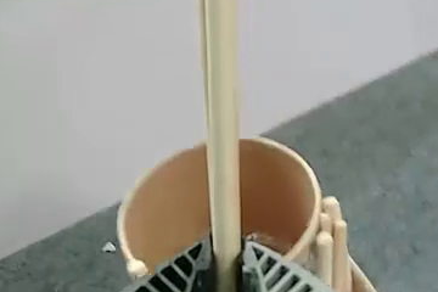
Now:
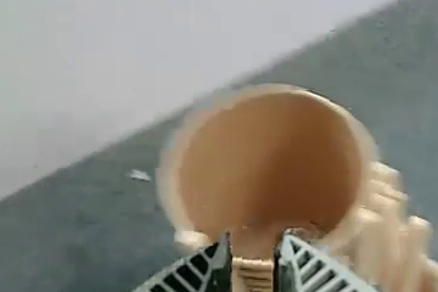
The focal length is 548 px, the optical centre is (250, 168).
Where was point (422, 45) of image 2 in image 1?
[385, 115]
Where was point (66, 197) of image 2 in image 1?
[37, 272]
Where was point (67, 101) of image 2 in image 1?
[41, 175]
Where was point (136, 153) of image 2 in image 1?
[110, 226]
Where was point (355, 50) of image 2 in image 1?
[323, 122]
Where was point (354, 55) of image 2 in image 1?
[322, 126]
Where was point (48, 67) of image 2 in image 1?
[22, 141]
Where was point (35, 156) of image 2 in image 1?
[8, 231]
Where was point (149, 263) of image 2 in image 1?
out of view
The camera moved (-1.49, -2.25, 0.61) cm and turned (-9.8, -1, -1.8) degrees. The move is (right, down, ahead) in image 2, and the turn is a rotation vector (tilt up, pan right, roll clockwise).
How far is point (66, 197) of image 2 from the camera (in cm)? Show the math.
In image 1: (37, 272)
Lens distortion: small
Corrected for the turn = (37, 272) rotated by (9.8, 1, 1.8) degrees = (50, 170)
Parallax in y = 170 - 197 = -27 px
Pixels from centre = 170 - 168 = 2 px
Depth = (focal length × move down - pixels from centre × move ahead) / parallax = (548 × (-2.25) - 2 × 0.61) / (-27) = (-1233 - 1.22) / (-27) = -1234.22 / (-27) = 45.7 cm
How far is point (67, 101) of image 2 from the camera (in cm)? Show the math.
In image 1: (41, 175)
Lens distortion: small
Corrected for the turn = (41, 175) rotated by (9.8, 1, 1.8) degrees = (51, 74)
Parallax in y = 74 - 101 = -27 px
Pixels from centre = 74 - 168 = -94 px
Depth = (focal length × move down - pixels from centre × move ahead) / parallax = (548 × (-2.25) - (-94) × 0.61) / (-27) = (-1233 - (-57.34)) / (-27) = -1175.66 / (-27) = 43.5 cm
